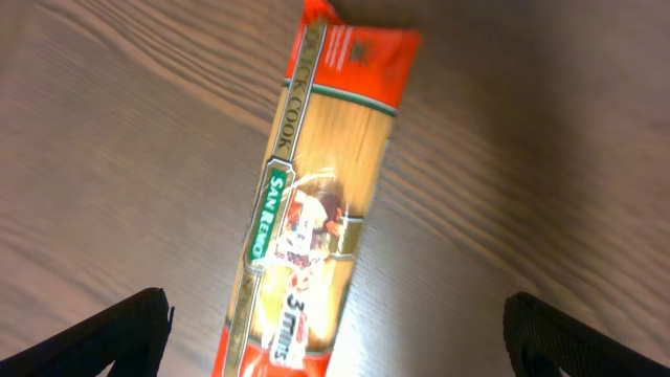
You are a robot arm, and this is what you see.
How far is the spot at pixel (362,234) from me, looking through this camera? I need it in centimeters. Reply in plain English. The spot at pixel (362,234) appears at a camera distance of 26.3 cm.
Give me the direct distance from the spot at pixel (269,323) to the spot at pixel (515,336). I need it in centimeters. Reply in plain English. The spot at pixel (269,323) and the spot at pixel (515,336) are 18.7 cm apart.
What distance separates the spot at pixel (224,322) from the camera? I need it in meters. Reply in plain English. The estimated depth of the spot at pixel (224,322) from the camera is 0.259 m.
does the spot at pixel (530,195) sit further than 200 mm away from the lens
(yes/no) yes
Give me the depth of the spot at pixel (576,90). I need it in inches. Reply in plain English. The spot at pixel (576,90) lies at roughly 9.5 in from the camera.
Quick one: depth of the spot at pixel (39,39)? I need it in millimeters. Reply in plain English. Measured from the camera, the spot at pixel (39,39) is 263 mm away.
